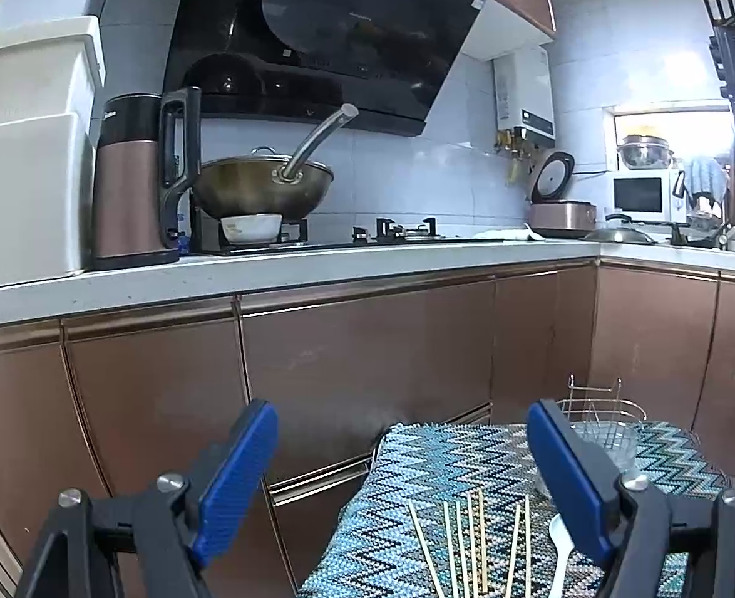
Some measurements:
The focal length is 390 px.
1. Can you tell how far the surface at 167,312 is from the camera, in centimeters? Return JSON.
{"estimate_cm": 46.7}
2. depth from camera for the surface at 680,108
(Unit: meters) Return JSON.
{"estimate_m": 1.175}
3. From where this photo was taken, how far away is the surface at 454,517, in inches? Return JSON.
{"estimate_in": 17.9}
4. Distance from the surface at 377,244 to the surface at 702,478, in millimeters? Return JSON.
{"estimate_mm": 754}
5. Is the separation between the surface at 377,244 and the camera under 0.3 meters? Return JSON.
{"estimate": false}
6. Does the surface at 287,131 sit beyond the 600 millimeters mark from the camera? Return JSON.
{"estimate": true}
